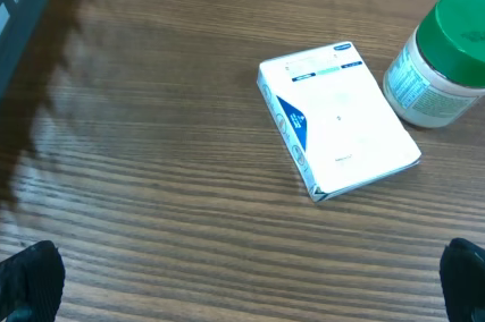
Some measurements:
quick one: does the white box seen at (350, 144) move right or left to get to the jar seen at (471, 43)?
right
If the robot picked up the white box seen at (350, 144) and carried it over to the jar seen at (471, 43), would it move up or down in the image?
up
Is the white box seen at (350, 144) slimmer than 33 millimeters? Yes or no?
no
